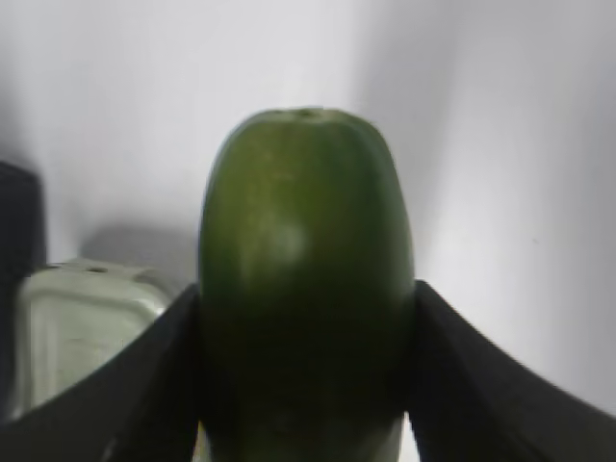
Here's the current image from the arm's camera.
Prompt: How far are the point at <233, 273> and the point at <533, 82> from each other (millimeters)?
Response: About 206 millimetres apart.

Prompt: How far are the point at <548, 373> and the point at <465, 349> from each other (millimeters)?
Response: About 208 millimetres apart.

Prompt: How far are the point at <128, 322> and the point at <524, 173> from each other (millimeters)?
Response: About 219 millimetres apart.

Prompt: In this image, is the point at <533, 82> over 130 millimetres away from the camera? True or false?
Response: True.

